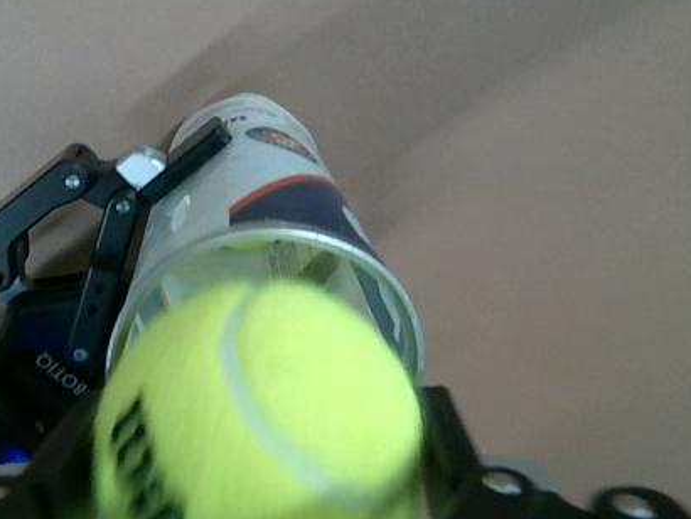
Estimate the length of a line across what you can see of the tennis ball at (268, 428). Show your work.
Real span ≈ 6.5 cm
Edge pixels: (93, 428), (423, 428)
Span in the image = 423 - 93 = 330 px
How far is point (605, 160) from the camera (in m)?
0.387
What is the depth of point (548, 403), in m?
0.440
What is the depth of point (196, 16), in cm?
32.4
